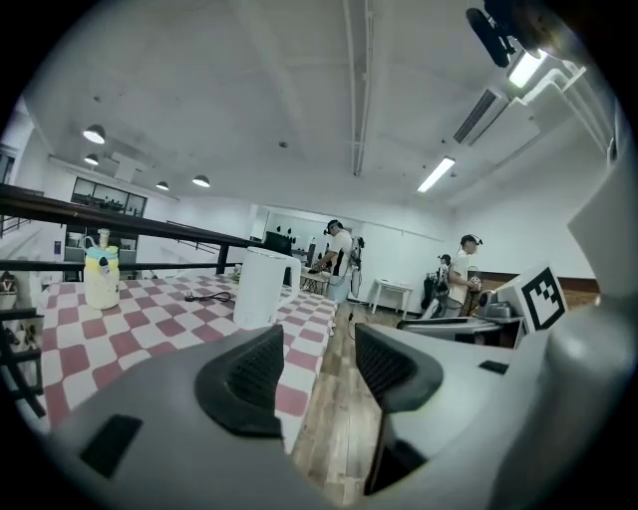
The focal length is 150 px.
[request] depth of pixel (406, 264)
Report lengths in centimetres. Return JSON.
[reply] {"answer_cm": 354.0}
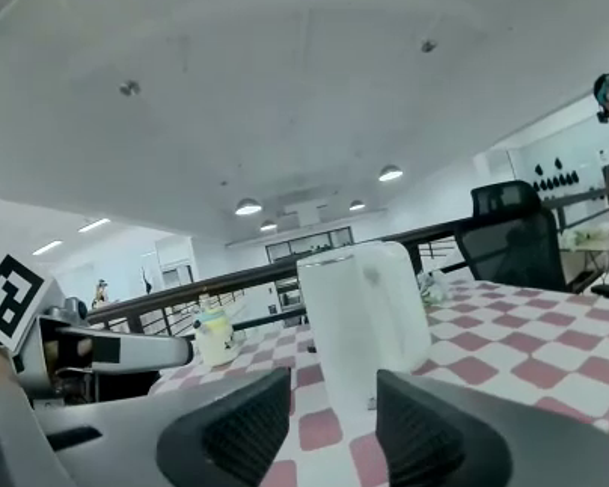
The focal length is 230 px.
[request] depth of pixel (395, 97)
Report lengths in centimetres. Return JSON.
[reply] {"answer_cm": 348.6}
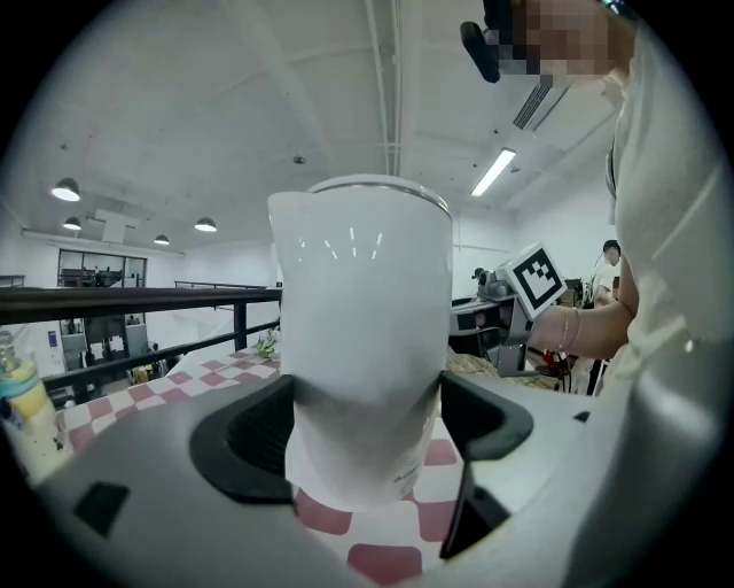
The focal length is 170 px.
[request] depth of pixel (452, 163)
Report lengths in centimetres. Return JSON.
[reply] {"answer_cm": 250.6}
